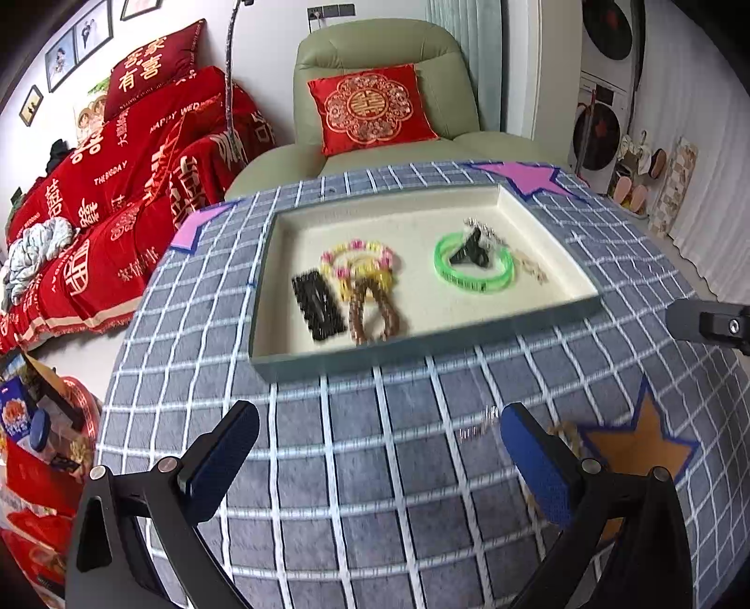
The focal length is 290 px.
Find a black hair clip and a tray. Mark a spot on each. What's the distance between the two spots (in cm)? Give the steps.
Black hair clip: at (316, 301), depth ≈ 24.3 cm
Tray: at (431, 309), depth ≈ 23.7 cm
Offset in the image plane ≈ 9.6 cm
Depth offset = 24.3 - 23.7 = 0.6 cm
Total distance = sqrt(offset in the image plane^2 + depth offset^2) = sqrt(9.6^2 + 0.6^2) = 9.6 cm
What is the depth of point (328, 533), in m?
0.137
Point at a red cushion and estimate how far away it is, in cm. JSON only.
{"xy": [371, 108], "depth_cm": 81.2}
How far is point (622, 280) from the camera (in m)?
0.248
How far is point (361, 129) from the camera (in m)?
0.834
